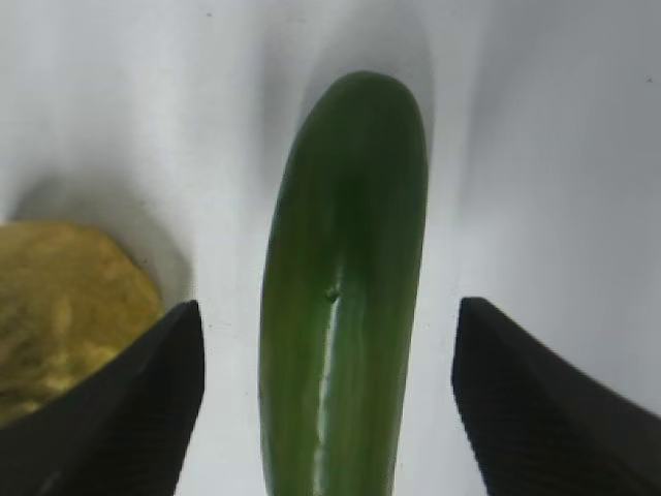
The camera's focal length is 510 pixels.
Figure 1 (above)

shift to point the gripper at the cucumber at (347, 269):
0.6cm to the right, then 0.8cm up.
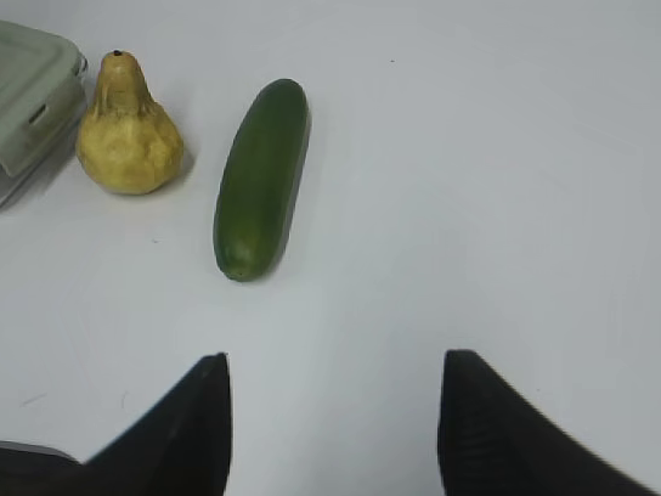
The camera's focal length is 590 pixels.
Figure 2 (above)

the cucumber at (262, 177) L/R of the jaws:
Left.
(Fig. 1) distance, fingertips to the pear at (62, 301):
7.6cm.
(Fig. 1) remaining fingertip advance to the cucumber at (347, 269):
1.8cm.
